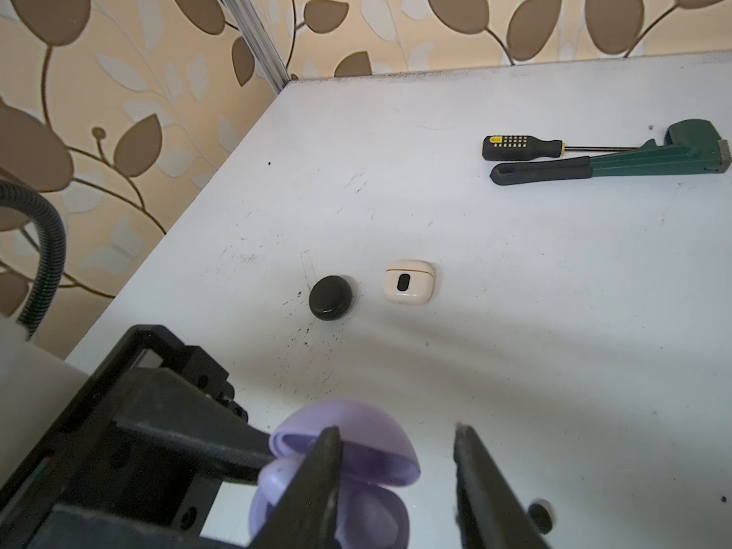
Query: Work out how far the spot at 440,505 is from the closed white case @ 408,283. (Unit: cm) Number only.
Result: 17.7
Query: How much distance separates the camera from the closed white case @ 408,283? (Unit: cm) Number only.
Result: 33.3
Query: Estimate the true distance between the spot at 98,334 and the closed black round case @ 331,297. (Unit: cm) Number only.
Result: 36.5
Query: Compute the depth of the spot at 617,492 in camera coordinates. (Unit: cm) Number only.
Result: 21.7
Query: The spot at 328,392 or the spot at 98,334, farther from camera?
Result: spot at 98,334
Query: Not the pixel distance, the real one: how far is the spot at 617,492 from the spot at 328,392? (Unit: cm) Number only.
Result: 24.0
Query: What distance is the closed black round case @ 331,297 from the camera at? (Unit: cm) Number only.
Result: 36.4
